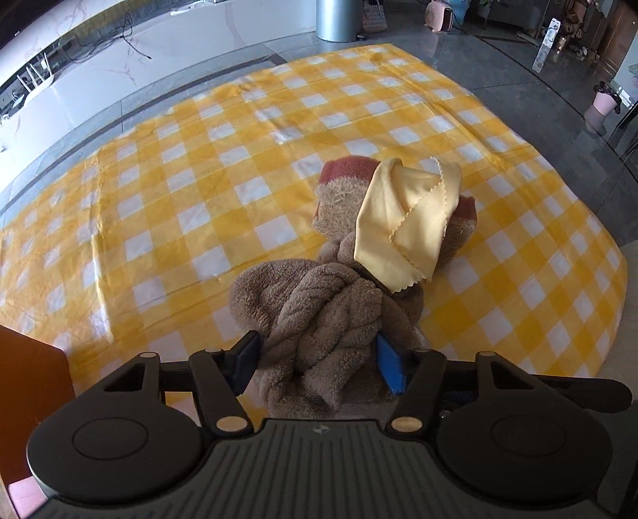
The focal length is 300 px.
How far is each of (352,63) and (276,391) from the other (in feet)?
1.513

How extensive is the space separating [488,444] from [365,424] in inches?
1.16

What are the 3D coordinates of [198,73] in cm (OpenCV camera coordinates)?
(-56.7, -89.9, 109.2)

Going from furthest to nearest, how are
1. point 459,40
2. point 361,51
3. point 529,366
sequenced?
1. point 459,40
2. point 361,51
3. point 529,366

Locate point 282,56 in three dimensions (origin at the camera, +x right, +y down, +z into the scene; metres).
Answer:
(-0.179, -0.983, 1.136)

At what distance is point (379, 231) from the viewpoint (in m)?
0.176

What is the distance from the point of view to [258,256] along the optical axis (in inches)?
9.63

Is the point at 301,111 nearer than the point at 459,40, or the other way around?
the point at 301,111

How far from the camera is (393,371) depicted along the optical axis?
0.111m

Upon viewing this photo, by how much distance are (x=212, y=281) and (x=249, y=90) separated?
0.278 meters

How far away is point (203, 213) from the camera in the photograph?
0.861ft

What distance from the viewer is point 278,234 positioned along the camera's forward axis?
253 millimetres

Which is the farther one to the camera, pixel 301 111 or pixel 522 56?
pixel 522 56

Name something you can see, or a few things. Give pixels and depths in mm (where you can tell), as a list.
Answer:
- fluffy brown twisted towel [315,319]: 147 mm
- folded tan-and-rust terry towel block [338,191]: 192 mm
- pink small appliance [439,16]
- yellow-and-white checked cloth [200,179]: 279 mm
- grey glossy floor [538,100]: 1123 mm
- silver cylinder [337,19]: 1103 mm

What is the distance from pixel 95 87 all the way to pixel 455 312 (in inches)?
63.37

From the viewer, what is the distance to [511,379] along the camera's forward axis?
0.075m

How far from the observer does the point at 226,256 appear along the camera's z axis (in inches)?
9.62

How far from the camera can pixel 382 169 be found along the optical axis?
0.182 meters
